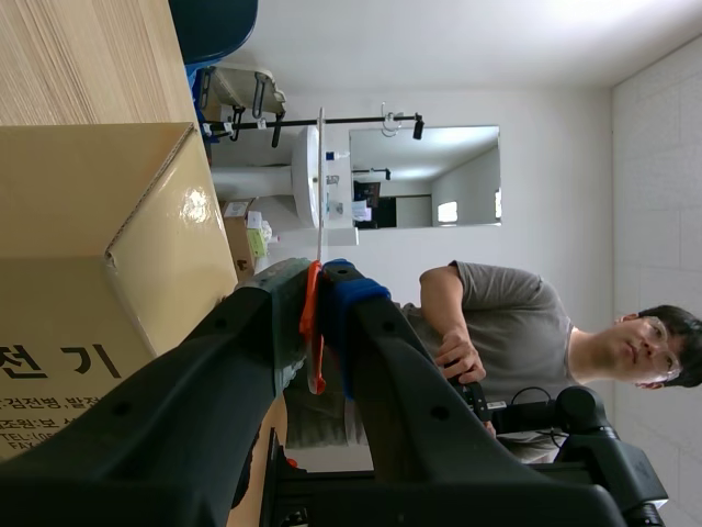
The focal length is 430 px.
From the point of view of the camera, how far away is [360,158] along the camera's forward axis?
9.745 ft

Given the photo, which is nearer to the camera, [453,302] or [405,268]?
[453,302]

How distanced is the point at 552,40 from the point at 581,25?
14.0cm

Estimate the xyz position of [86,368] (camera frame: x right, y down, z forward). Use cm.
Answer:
(-10.1, 4.0, 15.7)

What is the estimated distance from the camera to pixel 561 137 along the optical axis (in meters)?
2.547

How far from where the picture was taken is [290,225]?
2406mm

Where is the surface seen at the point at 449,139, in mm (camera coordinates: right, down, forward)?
(580, -768, 2712)

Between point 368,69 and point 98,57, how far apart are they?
7.006 ft

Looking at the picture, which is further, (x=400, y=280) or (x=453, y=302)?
(x=400, y=280)

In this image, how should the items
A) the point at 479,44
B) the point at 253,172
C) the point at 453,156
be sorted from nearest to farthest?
the point at 479,44, the point at 253,172, the point at 453,156

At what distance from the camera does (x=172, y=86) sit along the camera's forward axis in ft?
1.401

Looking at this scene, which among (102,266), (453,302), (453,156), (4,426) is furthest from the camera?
(453,156)

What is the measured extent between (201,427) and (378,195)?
2983 mm

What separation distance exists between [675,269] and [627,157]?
2.284ft

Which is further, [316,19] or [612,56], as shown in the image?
[612,56]

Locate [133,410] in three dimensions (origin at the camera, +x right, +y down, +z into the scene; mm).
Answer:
(-33, 22, 62)

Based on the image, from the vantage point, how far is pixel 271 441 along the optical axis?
83.6 centimetres

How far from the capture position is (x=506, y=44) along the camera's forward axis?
6.482 ft

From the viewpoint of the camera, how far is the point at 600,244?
2587mm

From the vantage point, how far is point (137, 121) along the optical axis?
1.161ft

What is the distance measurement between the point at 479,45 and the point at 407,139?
2.710 ft

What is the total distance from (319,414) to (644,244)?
2154 millimetres

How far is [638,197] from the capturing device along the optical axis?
234.3cm
